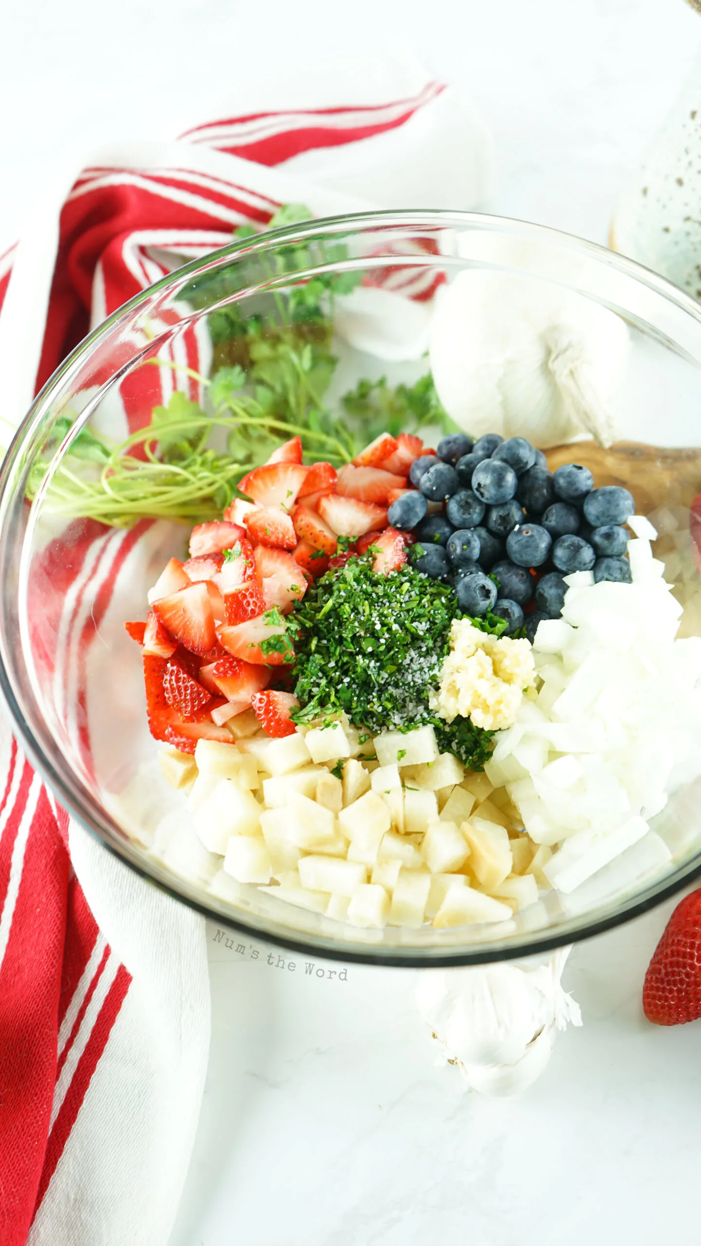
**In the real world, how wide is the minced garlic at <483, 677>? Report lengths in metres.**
Around 0.028 metres.

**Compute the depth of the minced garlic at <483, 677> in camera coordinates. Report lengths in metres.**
Around 0.440 metres.

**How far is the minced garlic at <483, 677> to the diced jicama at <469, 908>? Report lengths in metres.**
Around 0.075 metres.

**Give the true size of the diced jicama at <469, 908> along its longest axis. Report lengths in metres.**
Around 0.022 metres.

